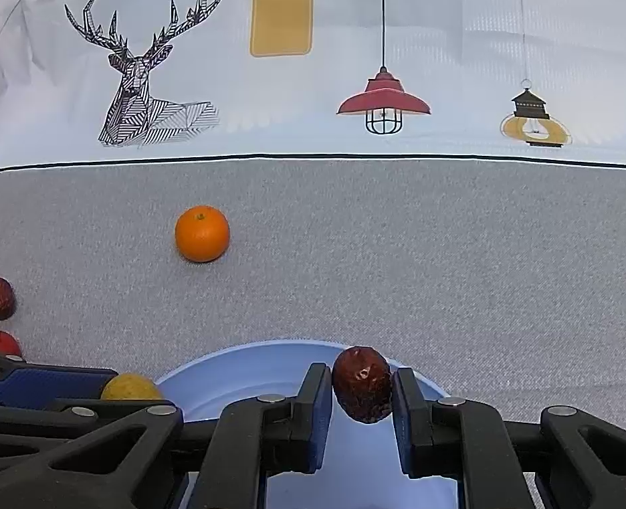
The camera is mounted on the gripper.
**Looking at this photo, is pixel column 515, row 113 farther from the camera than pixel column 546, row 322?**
yes

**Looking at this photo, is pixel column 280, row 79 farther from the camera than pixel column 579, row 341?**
yes

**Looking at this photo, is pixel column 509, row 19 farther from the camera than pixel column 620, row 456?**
yes

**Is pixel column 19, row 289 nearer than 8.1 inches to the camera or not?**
no

